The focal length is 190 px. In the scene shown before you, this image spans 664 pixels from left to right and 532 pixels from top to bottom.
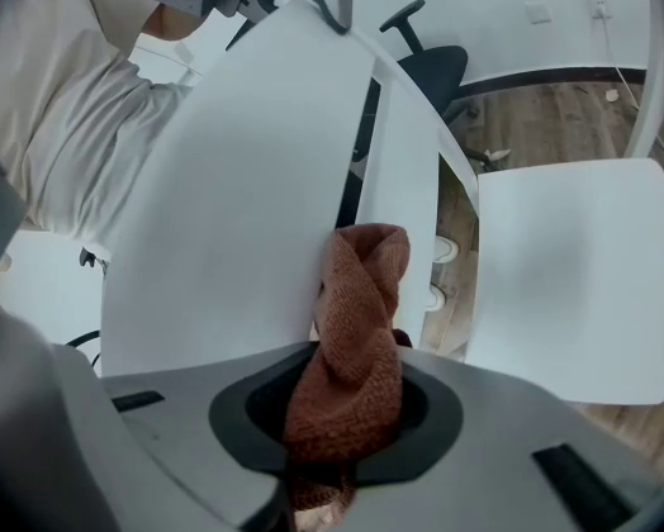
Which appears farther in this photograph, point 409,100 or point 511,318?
point 511,318

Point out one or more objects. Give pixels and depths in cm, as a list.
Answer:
- cloth (351, 336): 9.3 cm
- white back panel (243, 198): 8.8 cm

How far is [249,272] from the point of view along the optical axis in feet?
0.308

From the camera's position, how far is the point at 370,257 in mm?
117

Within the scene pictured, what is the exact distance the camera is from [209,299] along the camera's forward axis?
85 millimetres

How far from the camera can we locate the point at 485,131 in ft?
1.998

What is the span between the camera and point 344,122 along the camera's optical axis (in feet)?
0.367

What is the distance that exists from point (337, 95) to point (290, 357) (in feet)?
0.563

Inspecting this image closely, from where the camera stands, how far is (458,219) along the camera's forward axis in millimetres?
708

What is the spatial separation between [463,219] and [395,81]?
28.90 inches

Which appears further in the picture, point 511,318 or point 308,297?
point 511,318

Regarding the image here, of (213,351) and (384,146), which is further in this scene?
(384,146)

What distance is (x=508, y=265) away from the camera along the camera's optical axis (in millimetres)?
257

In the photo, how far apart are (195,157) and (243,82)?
0.176 ft

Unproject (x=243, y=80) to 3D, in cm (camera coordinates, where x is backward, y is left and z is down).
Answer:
(-7.4, 5.3, -10.3)

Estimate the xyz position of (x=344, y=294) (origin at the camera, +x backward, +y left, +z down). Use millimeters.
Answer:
(-102, -6, 15)

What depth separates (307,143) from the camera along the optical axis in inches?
3.97

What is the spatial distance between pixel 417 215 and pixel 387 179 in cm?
5.3
